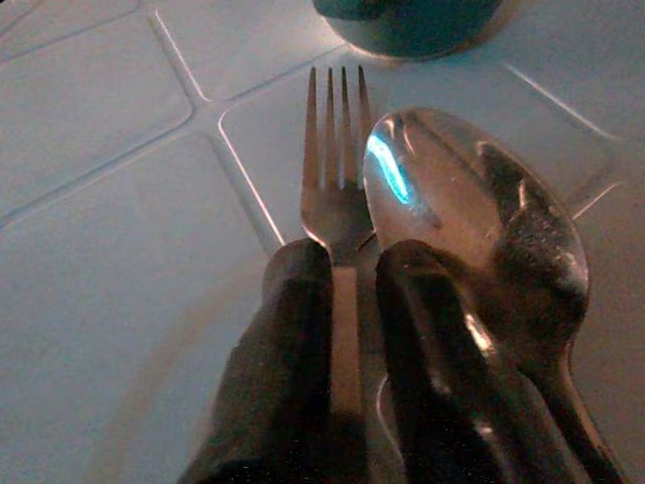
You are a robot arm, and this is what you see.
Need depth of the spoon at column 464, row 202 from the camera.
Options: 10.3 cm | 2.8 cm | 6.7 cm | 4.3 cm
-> 10.3 cm
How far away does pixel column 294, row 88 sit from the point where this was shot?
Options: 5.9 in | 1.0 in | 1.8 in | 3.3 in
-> 5.9 in
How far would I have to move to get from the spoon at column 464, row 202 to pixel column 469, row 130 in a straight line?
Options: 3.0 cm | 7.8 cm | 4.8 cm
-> 3.0 cm
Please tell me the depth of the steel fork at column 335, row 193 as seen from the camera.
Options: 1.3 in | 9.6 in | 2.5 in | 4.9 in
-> 4.9 in
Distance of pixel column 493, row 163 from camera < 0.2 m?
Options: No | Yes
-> Yes
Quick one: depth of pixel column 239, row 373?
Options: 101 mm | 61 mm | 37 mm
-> 61 mm
